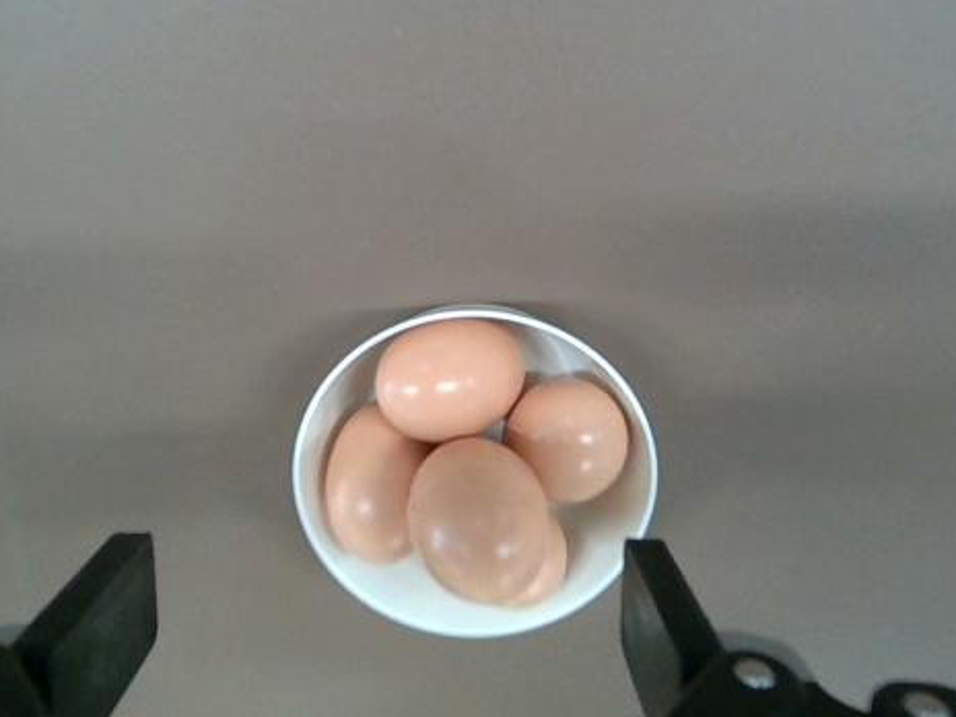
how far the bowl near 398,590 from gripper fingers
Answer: ~12.2 cm
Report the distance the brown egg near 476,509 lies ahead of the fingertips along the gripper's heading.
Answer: ~6.9 cm
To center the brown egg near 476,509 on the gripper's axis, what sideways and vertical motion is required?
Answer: 2.0 cm to the right, 2.1 cm down
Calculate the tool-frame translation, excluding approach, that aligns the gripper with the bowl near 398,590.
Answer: 0.5 cm to the left, 6.5 cm down
